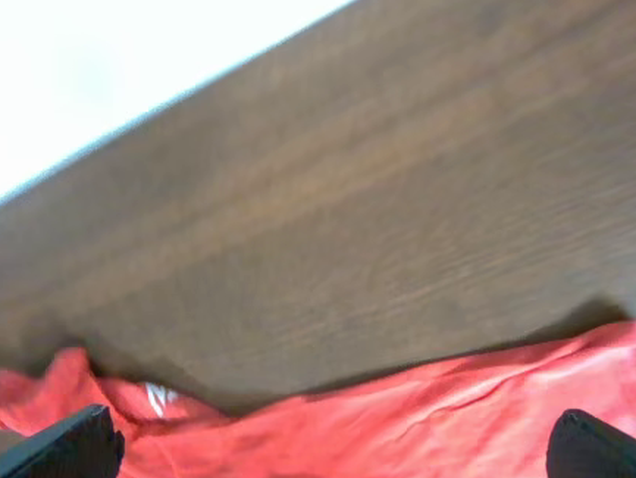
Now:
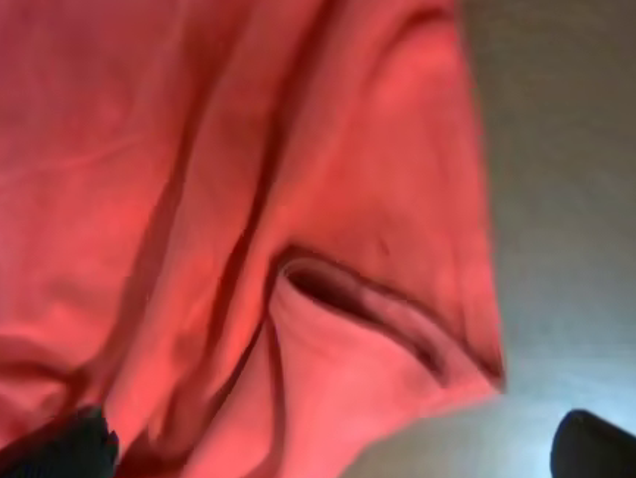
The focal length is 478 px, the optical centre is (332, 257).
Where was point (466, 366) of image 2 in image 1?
out of view
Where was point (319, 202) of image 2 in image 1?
[524, 359]
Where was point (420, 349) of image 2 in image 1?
hidden
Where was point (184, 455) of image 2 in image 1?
out of view
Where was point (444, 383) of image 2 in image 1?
out of view
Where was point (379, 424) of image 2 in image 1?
out of view
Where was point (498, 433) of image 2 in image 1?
out of view
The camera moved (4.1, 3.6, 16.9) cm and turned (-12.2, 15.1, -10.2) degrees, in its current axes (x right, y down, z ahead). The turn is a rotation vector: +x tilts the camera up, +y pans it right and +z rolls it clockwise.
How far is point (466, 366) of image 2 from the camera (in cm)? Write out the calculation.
In image 1: out of view, so can't triangulate
Depth ≈ 20.7 cm
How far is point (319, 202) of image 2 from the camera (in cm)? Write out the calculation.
In image 1: (524, 359)
Lens distortion: small
Without the rotation = (524, 359) rotated by (12.2, -15.1, 10.2) degrees = (376, 271)
Parallax in y = 271 − 202 = 69 px
Pixels from centre = 271 − 257 = 14 px
Depth = (focal length × move down − pixels from centre × move ahead) ÷ parallax = (478 × 3.6 − 14 × 16.9) ÷ 69 = (1720.8 − 236.6) ÷ 69 = 1484.2 ÷ 69 = 21.5 cm
